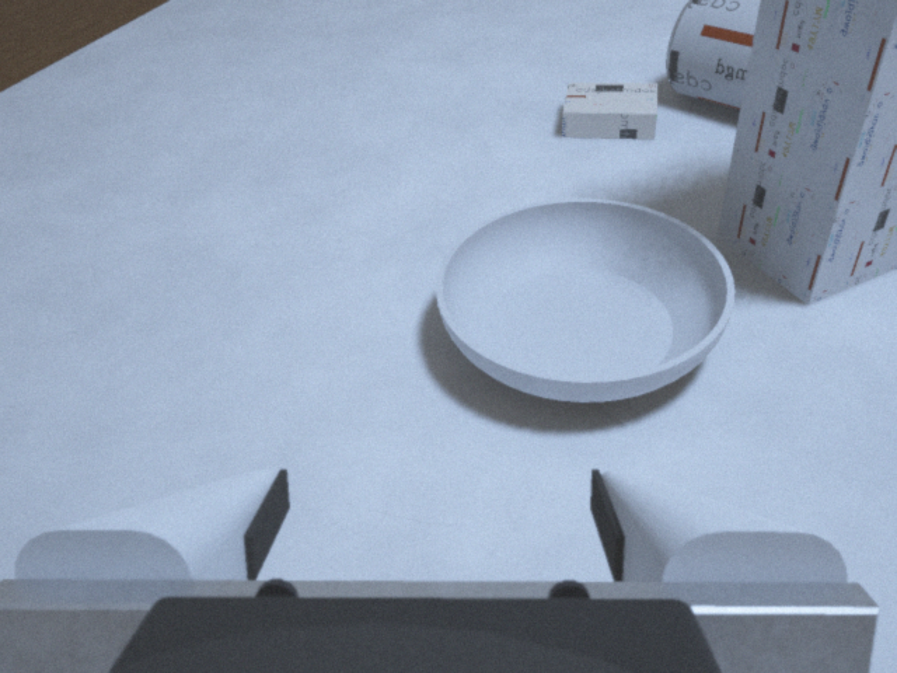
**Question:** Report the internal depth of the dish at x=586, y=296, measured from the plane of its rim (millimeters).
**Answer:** 31 mm

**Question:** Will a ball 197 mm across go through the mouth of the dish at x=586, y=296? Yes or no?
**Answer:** no

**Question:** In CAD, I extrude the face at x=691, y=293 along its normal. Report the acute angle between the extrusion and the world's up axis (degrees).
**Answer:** 44 deg

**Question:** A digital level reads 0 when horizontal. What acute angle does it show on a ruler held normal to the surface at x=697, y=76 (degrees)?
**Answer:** 12 deg

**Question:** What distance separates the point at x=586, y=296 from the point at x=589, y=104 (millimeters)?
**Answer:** 191 mm

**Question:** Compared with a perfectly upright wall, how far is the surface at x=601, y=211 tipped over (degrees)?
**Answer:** 8 deg

